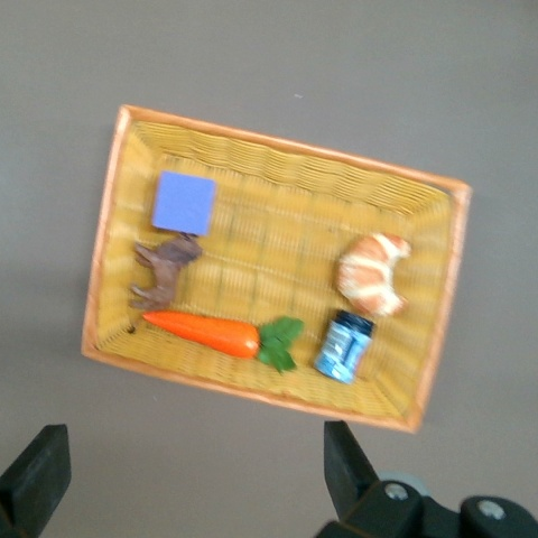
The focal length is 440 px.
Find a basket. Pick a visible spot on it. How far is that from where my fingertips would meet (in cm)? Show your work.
Where the fingertips would meet: pixel (198, 428), depth ~ 16.4 cm
Basket: pixel (295, 202), depth ~ 53.1 cm
Forward = object depth - fingertip depth = 53.1 - 16.4 = 36.7 cm
Right of the fingertips ~ 9.5 cm
Down from the fingertips ~ -14.4 cm
Distance = sqrt(forward**2 + right**2 + down**2) = sqrt(36.7**2 + 9.5**2 + (-14.4)**2) = 40.6 cm
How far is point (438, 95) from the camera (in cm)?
52.2
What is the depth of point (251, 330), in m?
0.521
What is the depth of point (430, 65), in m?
0.520
